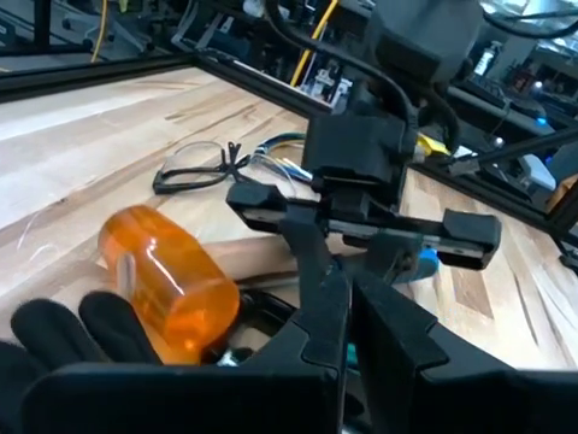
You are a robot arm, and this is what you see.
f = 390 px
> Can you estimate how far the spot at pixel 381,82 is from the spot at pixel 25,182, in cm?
~28 centimeters.
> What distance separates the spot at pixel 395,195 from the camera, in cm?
~25 centimeters.
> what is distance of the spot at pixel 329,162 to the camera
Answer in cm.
~22 centimeters.
